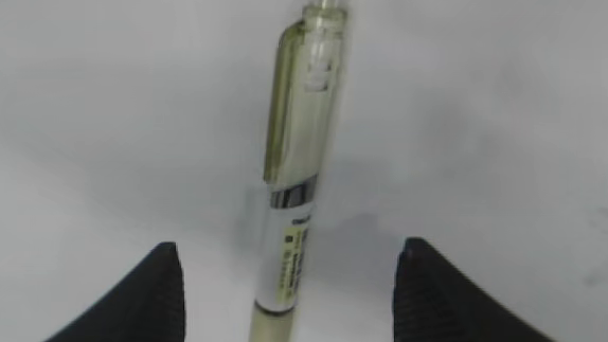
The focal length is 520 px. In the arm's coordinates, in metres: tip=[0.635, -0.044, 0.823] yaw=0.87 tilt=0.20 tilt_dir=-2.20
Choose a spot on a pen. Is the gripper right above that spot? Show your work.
Pen: at (307, 66)
Going straight down, the gripper lands at: (298, 212)
Gap right in the picture: about 0.001 m
Gap up in the picture: about 0.039 m
Picture right, in the arm's axes = (cos(yaw), sin(yaw)) = (cos(0.87), sin(0.87)) = (0.645, 0.764)
Picture up, in the arm's axes = (-sin(yaw), cos(yaw)) = (-0.764, 0.645)
Move = gap right * picture right + gap up * picture up = 0.001 * (0.645, 0.764) + 0.039 * (-0.764, 0.645) = (-0.029, 0.026) m
Goal = tip + move = (0.635, -0.044) + (-0.029, 0.026) = (0.606, -0.018) m
Length of the move = sqrt((-0.029)^2 + 0.026^2) = 0.039 m
Lined up (within 0.02 m)? 0.039 >= 0.02, so no
